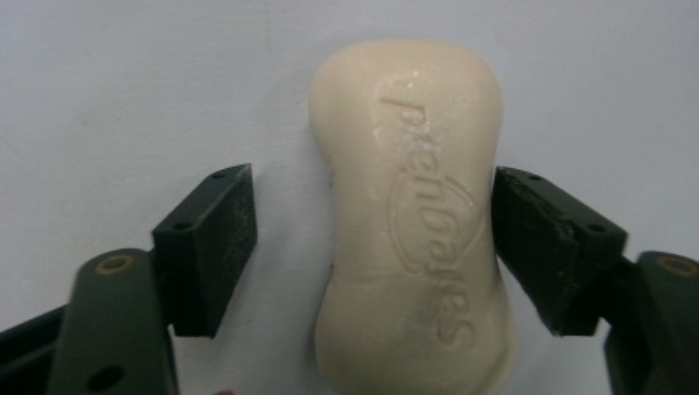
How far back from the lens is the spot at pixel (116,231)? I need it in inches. About 4 in from the camera.
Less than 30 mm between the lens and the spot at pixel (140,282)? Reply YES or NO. NO
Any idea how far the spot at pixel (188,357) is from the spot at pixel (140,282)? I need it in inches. approx 2 in
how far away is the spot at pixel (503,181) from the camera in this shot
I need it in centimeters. The depth is 9 cm.
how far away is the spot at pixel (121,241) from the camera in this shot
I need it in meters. Around 0.10 m.
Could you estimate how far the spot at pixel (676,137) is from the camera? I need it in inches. It's 5 in away.
